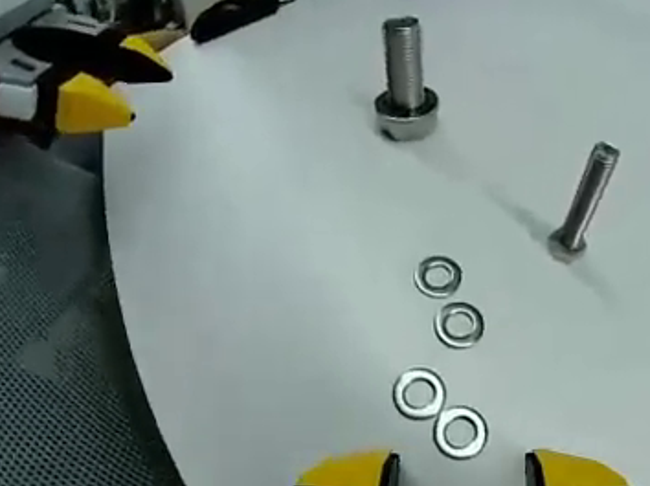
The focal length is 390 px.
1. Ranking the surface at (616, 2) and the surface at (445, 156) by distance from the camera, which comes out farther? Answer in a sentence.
The surface at (616, 2), it's more distant.
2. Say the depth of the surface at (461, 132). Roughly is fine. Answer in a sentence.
I'd estimate 207 mm.
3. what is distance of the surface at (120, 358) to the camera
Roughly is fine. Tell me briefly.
About 190 mm from the camera.
